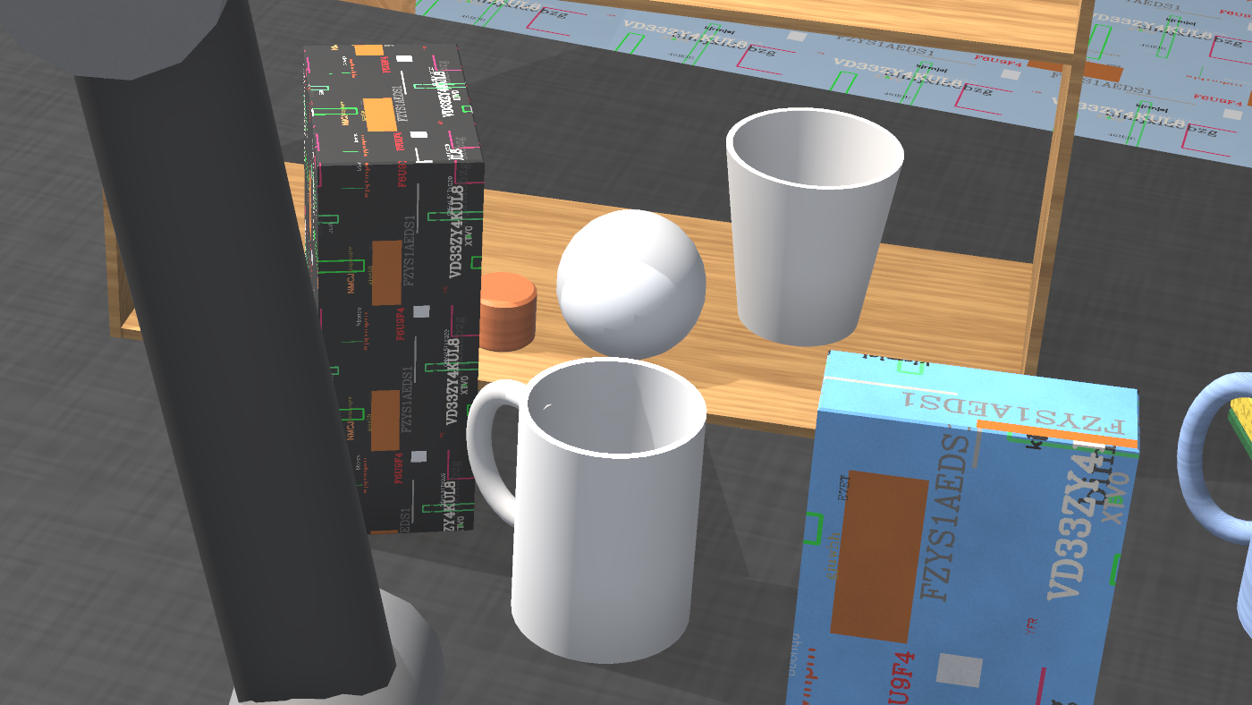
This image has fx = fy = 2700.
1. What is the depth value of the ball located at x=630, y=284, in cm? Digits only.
116.6
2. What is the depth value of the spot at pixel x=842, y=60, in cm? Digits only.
358.1
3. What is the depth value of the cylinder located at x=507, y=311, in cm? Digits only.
119.6
